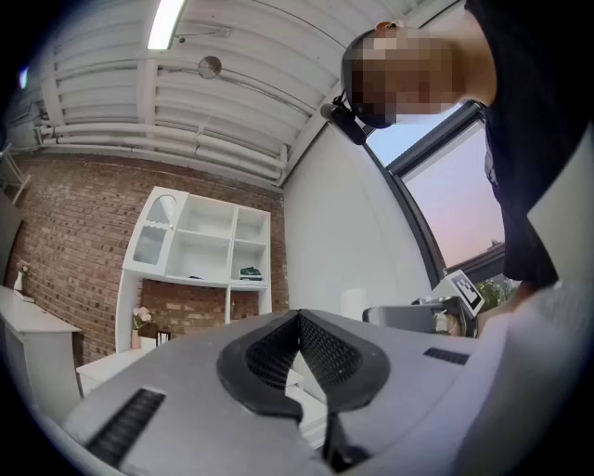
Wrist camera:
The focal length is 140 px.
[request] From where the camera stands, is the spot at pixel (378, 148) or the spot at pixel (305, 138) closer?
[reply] spot at pixel (378, 148)
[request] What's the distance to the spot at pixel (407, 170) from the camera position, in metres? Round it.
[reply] 0.81
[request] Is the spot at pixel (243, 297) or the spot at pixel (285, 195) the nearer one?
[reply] spot at pixel (243, 297)
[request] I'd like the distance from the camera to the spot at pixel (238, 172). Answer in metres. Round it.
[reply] 1.51
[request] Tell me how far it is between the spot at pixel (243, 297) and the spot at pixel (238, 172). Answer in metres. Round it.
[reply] 1.39
